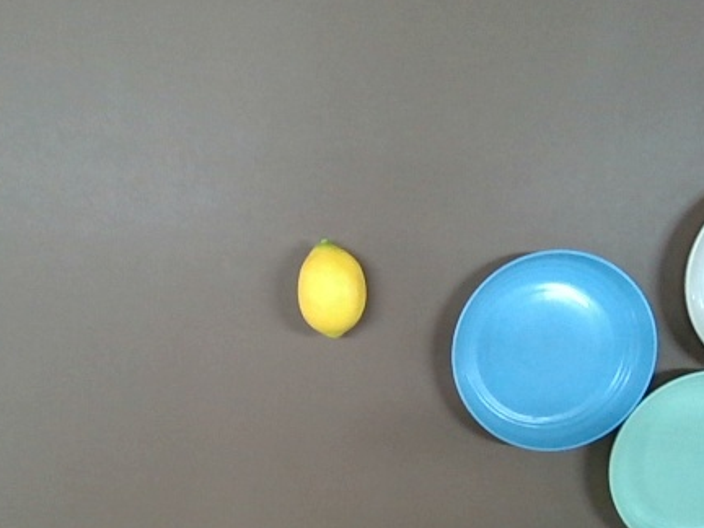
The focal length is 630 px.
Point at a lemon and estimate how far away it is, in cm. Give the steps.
Position in the image: (331, 281)
Edge pixels: (313, 327), (350, 252)
Size in the image = √((350 - 313)² + (327 - 252)²) = 84 px
Real size ≈ 7.7 cm
Distance = focal length × real size / size in the image = 630 × 7.7 / 84 = 57.8 cm
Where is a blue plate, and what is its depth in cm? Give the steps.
Position in the image: (556, 333)
Edge pixels: (452, 350), (655, 350)
Size in the image = 655 - 452 = 203 px
Real size ≈ 19.5 cm
Distance = focal length × real size / size in the image = 630 × 19.5 / 203 = 60.5 cm
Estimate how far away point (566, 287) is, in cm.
61.7
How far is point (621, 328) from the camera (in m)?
0.614
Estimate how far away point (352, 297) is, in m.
0.581
